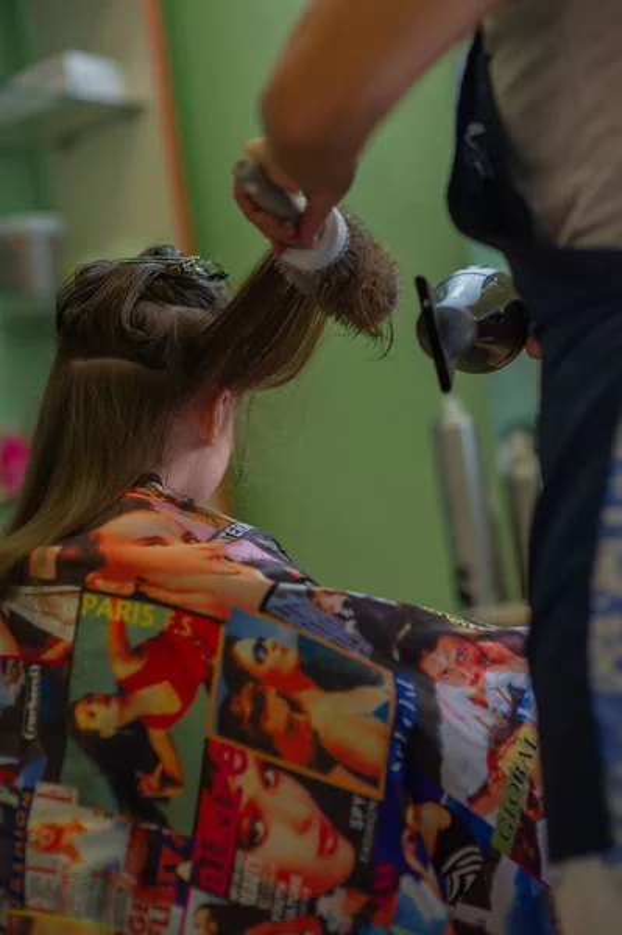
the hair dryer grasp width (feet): 0.3
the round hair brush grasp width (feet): 0.3
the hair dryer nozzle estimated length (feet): 0.3
